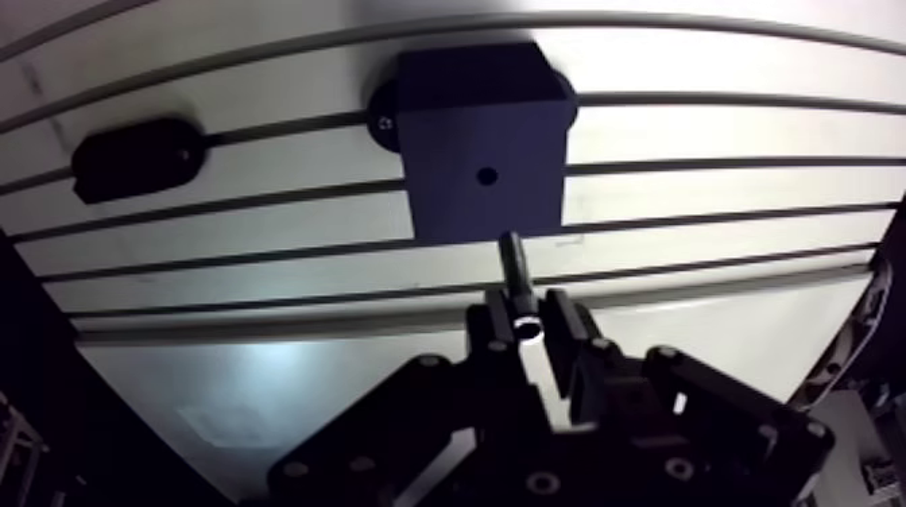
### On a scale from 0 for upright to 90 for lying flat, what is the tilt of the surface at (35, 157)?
90 degrees.

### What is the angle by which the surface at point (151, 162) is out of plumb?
71 degrees.

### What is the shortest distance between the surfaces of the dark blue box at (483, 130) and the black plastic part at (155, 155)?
12.8cm.

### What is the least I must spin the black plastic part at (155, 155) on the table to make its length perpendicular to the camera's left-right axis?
87 degrees.

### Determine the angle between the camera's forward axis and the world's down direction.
43 degrees.

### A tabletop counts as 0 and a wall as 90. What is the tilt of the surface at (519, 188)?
2 degrees.

